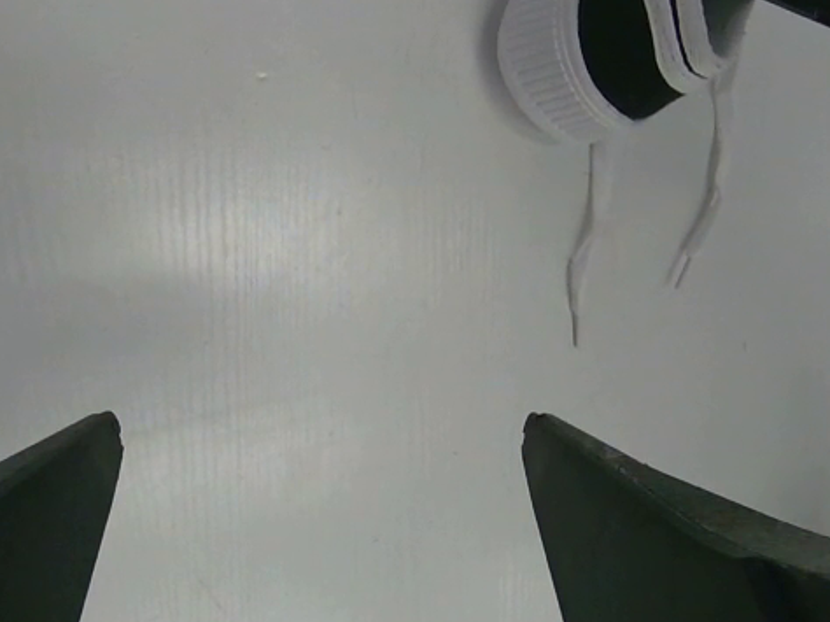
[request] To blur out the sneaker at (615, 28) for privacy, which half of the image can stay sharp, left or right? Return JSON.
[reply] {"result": "left"}
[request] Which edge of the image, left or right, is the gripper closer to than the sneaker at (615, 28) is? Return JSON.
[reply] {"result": "left"}
